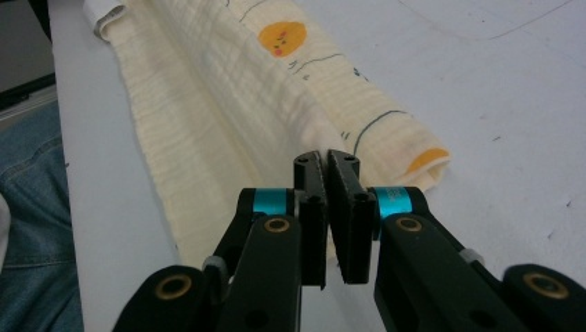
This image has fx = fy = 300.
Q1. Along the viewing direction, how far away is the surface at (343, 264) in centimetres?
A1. 8.3 cm

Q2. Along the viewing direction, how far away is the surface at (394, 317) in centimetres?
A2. 6.6 cm

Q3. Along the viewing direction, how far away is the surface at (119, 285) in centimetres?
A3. 14.6 cm

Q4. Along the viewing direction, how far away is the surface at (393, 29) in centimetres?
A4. 21.1 cm

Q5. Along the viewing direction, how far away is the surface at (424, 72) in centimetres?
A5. 18.7 cm

